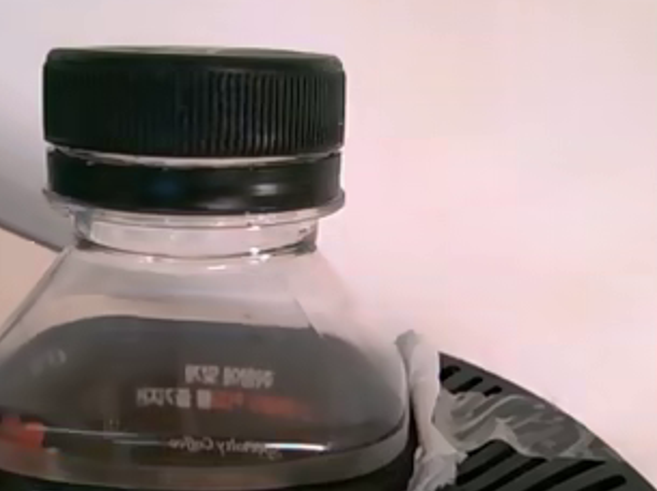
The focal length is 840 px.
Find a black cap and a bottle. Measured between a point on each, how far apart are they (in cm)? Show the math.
Black cap: pixel (263, 110), depth ~ 9.1 cm
Bottle: pixel (182, 444), depth ~ 8.8 cm
Gap in the image plane ~ 3.7 cm
Depth gap = 9.1 - 8.8 = 0.3 cm
Distance = sqrt(gap in the image plane**2 + depth gap**2) = sqrt(3.7**2 + 0.3**2) = 3.7 cm
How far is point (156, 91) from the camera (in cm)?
8.9
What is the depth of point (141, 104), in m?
0.09
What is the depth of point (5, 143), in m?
0.55
